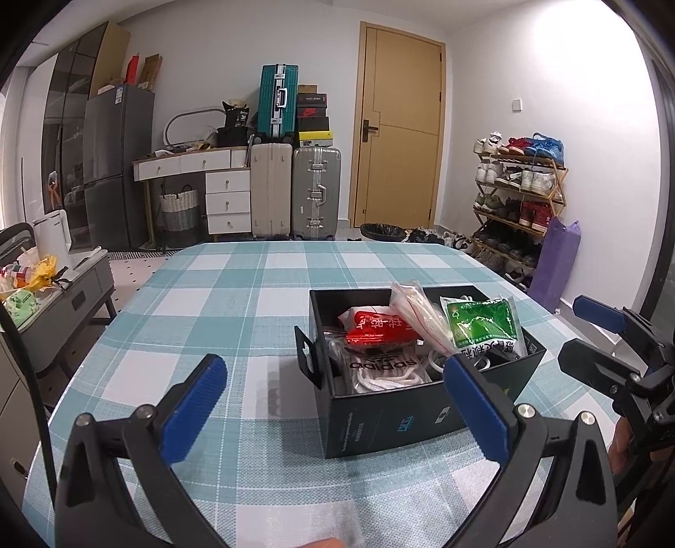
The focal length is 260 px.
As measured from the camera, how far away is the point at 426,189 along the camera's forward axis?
239.4 centimetres

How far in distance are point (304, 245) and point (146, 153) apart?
2.160 m

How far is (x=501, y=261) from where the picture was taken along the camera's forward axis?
155.2cm

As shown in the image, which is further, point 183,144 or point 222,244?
point 183,144

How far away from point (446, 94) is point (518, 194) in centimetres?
144.9

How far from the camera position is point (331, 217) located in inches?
74.05

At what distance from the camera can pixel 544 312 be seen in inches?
13.43

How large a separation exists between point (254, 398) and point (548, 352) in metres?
0.358

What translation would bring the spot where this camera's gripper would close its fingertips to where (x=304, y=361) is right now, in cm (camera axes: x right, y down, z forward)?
(-2.0, 1.8, 3.3)

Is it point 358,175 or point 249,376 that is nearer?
point 249,376

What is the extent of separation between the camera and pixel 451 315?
0.194 meters

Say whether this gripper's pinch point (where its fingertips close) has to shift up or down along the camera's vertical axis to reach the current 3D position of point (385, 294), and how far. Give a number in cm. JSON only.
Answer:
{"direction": "up", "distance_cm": 2.2}

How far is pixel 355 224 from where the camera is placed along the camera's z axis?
2448 mm

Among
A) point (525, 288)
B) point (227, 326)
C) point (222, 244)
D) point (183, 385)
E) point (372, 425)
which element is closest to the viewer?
point (183, 385)

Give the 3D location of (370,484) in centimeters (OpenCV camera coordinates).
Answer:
(2.3, 13.5, 13.1)

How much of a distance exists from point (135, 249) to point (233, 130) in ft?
4.033

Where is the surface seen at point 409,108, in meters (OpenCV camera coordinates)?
(0.694, -1.640, 1.994)

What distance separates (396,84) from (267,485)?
2703 mm

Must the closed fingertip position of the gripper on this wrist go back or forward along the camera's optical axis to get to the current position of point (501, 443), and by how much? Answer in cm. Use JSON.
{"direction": "back", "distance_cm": 7.4}

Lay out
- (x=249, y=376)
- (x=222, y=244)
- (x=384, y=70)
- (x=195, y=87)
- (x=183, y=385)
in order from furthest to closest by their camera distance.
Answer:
(x=384, y=70)
(x=195, y=87)
(x=222, y=244)
(x=249, y=376)
(x=183, y=385)

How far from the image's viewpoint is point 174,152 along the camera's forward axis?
4.884 feet

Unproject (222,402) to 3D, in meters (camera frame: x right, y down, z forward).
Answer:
(-0.095, 0.101, 0.183)

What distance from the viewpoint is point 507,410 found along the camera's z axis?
0.064m

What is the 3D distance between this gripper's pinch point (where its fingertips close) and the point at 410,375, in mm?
57

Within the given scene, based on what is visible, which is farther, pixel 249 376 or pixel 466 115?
pixel 466 115

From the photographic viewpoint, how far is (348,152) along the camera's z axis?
6.968 feet

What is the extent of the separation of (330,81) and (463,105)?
1253 millimetres
